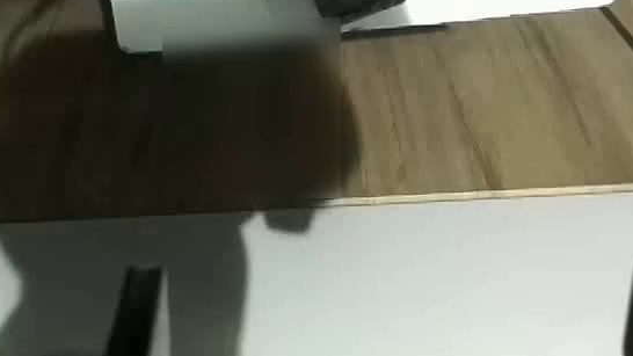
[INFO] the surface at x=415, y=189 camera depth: 26.6 inches
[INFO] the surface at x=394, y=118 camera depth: 30.5 inches
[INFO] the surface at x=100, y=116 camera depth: 32.4 inches
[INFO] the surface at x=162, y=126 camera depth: 31.4 inches
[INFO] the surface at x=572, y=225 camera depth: 24.9 inches
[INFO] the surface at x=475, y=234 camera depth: 24.6 inches
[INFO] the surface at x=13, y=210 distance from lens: 27.3 inches
